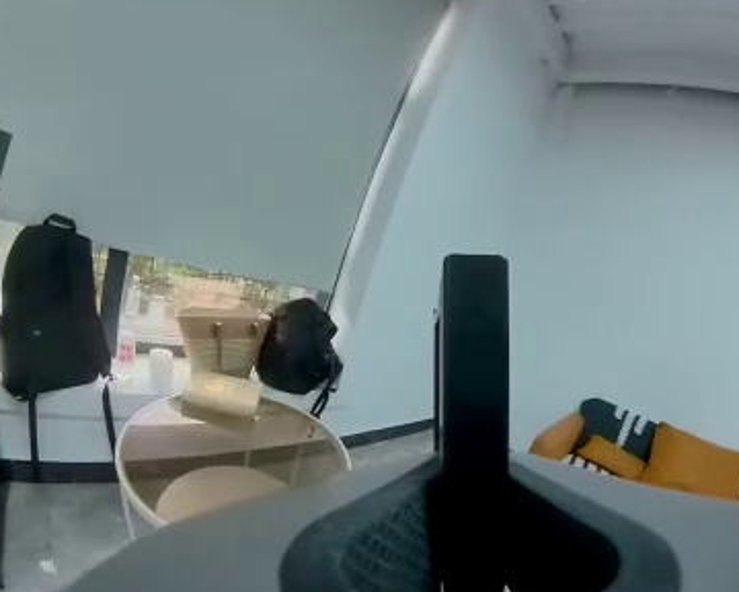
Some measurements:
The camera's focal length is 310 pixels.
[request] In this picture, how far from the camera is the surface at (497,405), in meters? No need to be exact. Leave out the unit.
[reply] 0.08
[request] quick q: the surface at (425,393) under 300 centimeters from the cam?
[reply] Yes.
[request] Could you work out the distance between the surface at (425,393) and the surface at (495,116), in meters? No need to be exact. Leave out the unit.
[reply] 1.84
